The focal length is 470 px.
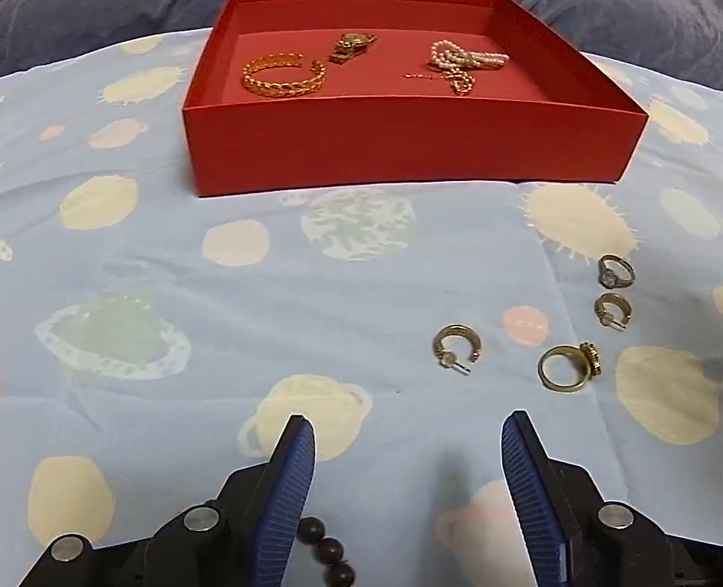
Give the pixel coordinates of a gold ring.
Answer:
[570,368]

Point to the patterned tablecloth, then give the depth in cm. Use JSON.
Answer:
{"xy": [102, 286], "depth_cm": 18.3}

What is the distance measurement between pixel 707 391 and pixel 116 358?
0.24 metres

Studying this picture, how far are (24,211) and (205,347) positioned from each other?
0.15m

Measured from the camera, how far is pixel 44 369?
0.510ft

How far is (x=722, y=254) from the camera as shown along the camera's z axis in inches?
8.92

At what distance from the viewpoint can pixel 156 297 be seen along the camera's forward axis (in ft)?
0.59

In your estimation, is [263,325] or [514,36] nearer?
[263,325]

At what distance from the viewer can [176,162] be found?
0.787ft

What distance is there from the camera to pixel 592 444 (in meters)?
0.15

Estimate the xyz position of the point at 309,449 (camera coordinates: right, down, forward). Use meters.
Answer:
(-0.014, 0.040, 0.118)

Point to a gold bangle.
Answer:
[284,75]

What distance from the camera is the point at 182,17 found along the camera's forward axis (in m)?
0.68

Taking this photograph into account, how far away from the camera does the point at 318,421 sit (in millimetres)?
153

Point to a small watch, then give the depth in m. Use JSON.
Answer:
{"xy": [353, 44], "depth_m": 0.332}

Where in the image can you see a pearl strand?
(468, 58)

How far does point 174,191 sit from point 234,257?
0.199ft

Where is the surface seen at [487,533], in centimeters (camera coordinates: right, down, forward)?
(3.8, 7.4, 13.0)

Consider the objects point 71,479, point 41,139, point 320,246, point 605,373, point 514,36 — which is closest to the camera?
point 71,479

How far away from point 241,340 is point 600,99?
0.25 m

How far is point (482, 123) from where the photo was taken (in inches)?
8.34

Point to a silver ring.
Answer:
(616, 270)

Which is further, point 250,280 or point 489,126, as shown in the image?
point 489,126
